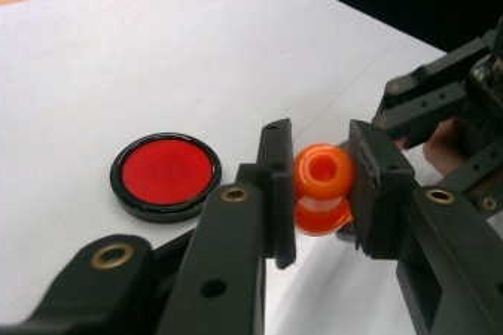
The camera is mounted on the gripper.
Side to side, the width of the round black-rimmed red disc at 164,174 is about 7 centimeters.
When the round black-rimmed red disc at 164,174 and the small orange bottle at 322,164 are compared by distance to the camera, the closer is the small orange bottle.
